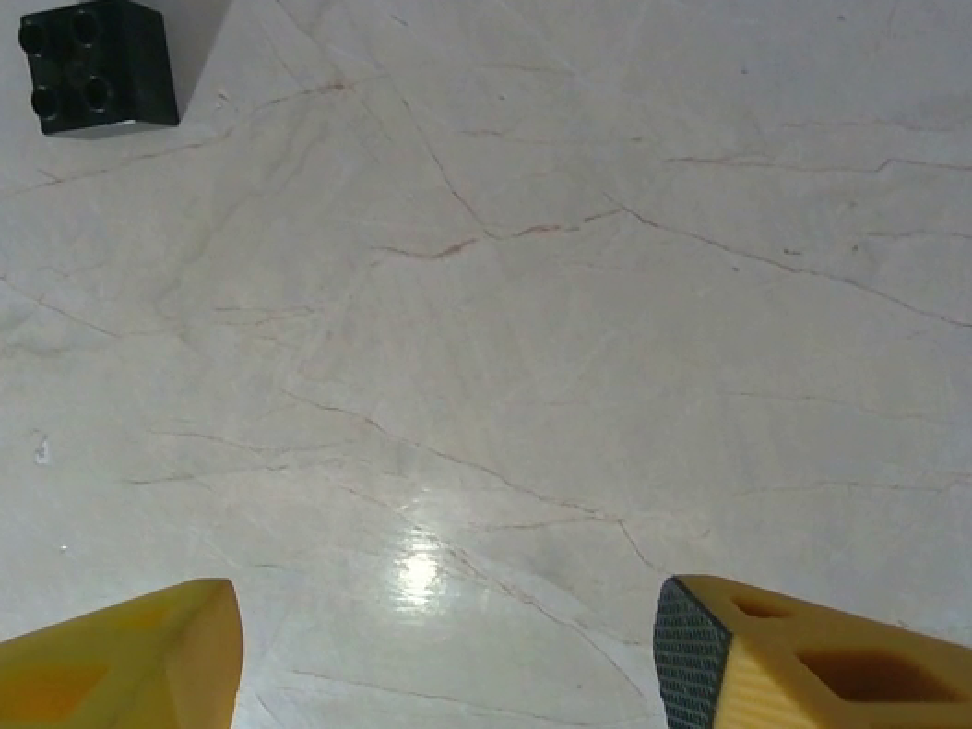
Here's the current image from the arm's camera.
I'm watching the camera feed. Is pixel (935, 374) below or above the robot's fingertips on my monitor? Above
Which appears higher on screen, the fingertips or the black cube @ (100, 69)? The black cube @ (100, 69)
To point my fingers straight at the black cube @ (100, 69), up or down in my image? Up
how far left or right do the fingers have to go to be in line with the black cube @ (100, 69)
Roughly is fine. Left by 90 millimeters
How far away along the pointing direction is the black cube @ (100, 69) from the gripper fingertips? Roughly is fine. 132 millimeters
